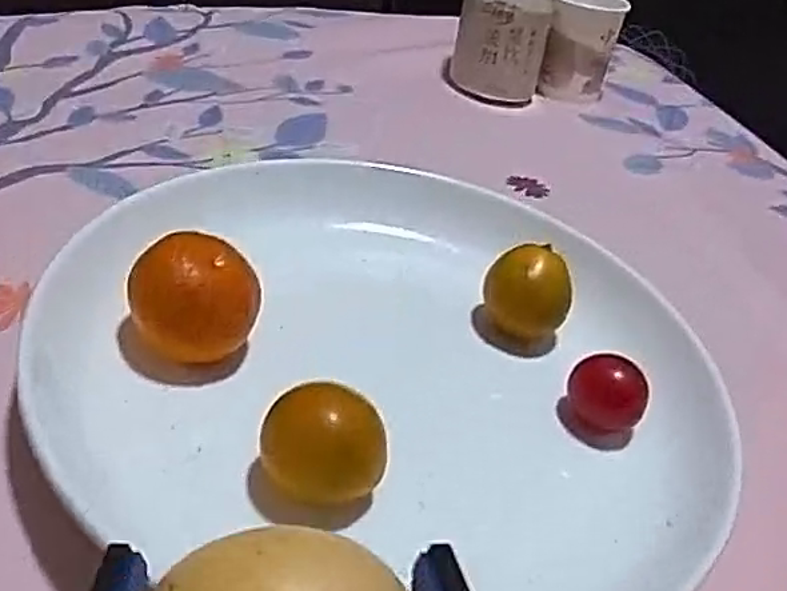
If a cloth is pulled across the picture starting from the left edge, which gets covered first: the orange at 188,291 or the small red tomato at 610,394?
the orange
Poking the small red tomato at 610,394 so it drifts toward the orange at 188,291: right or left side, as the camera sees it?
right
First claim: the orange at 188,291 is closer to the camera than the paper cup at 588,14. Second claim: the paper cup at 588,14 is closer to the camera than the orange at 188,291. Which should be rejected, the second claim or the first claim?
the second claim
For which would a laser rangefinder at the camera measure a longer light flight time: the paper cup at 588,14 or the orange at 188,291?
the paper cup
